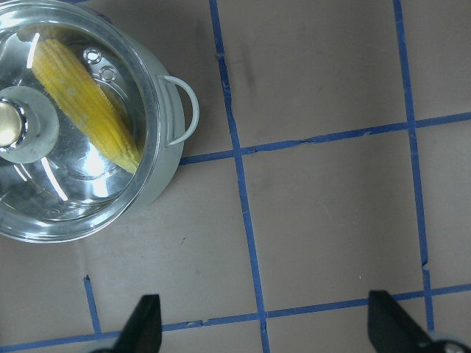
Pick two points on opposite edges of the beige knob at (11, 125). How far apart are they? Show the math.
Actual size ~ 3.2 cm
Edge pixels: (11, 104), (11, 143)
Size in pixels = 143 - 104 = 39 px
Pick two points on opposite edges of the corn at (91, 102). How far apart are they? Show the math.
Actual size ~ 4.7 cm
Edge pixels: (71, 119), (104, 93)
Size in pixels = sqrt((104 - 71)**2 + (119 - 93)**2) = 42 px
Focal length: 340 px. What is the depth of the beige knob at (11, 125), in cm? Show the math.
Depth = focal length * actual size / size in pixels = 340 * 3.2 / 39 = 27.9 cm
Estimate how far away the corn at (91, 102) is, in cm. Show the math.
Depth = focal length * actual size / size in pixels = 340 * 4.7 / 42 = 38.0 cm
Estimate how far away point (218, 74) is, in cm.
45.9
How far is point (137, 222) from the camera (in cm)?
48.5
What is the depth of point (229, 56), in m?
0.456
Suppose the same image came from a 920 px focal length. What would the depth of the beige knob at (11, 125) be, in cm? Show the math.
Depth = focal length * actual size / size in pixels = 920 * 3.2 / 39 = 75.5 cm
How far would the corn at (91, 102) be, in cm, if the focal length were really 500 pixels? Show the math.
Depth = focal length * actual size / size in pixels = 500 * 4.7 / 42 = 56.0 cm
